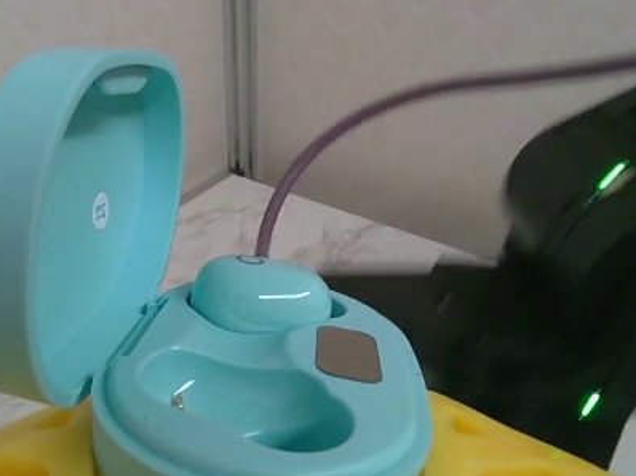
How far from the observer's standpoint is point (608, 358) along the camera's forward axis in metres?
0.19

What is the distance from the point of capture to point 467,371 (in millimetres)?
214

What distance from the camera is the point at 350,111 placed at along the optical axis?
0.83m

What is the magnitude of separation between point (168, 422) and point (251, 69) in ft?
2.78

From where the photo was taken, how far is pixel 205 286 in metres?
0.09

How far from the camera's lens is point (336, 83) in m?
0.82

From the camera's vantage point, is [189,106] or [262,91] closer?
[189,106]

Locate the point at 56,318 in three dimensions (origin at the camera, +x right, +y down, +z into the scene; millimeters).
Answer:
(-32, 10, 73)

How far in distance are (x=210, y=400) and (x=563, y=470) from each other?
3.9cm

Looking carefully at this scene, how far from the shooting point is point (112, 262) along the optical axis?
93 millimetres

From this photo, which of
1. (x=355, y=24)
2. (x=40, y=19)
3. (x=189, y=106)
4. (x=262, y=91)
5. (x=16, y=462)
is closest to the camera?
(x=16, y=462)

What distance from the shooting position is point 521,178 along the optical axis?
8.97 inches

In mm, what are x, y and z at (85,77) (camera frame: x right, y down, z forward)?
(-22, -15, 57)

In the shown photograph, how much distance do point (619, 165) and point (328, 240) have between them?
0.56 metres

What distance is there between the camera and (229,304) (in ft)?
0.28

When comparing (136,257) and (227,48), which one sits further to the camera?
(227,48)

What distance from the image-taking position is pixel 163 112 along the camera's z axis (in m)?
0.10

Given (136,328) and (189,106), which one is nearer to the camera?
(136,328)

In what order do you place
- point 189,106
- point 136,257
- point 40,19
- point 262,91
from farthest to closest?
point 262,91, point 189,106, point 40,19, point 136,257

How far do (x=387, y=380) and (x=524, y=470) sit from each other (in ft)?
0.06

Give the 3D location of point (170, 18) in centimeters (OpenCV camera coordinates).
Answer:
(-17.8, -26.4, 73.3)

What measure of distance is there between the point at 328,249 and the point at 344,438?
2.205 ft

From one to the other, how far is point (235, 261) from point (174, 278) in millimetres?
602
